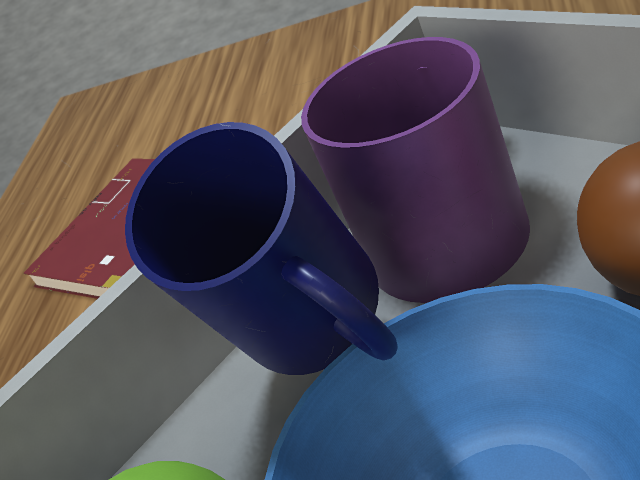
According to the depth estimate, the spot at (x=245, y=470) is 16 inches from the camera.
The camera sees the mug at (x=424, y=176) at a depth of 16 inches.
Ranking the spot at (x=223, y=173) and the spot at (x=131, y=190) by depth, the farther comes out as the spot at (x=131, y=190).
